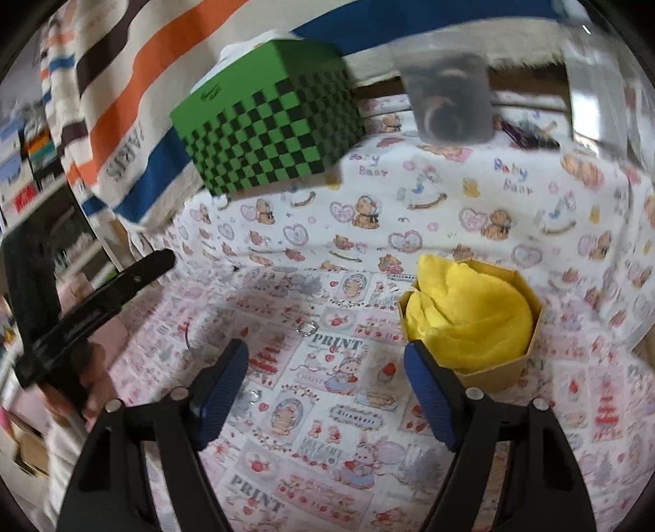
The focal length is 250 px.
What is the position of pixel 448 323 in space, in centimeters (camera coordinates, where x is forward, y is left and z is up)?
(19.2, -10.2, -4.8)

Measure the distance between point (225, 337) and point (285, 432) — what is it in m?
0.15

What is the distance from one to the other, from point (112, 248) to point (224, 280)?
123.3cm

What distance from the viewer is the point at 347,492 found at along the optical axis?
121mm

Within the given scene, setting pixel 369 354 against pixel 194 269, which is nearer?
pixel 369 354

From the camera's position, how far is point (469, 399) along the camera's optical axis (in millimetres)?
66

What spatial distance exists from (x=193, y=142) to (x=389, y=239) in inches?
9.78

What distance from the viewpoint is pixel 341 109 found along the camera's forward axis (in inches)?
9.11

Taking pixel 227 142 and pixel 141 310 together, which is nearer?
pixel 227 142

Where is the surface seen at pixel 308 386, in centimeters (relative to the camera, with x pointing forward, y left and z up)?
(20.5, 1.7, -10.7)

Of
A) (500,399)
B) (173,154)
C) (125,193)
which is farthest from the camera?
(125,193)

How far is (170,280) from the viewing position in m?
0.56

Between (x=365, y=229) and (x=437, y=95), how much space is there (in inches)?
6.02

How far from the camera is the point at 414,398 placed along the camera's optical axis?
6.61 inches

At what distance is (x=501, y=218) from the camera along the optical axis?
7.27 inches

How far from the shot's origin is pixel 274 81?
16.2 centimetres

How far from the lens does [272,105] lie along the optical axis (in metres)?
0.18

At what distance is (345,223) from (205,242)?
284 millimetres

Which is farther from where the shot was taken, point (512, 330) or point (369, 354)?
point (369, 354)

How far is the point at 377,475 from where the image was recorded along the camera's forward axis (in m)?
0.13

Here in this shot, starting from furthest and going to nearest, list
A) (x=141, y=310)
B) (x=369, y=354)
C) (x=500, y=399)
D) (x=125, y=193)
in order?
(x=141, y=310)
(x=125, y=193)
(x=369, y=354)
(x=500, y=399)

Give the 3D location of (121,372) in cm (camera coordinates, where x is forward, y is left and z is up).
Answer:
(28.9, 34.5, -17.4)

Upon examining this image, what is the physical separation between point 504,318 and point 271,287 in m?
0.28
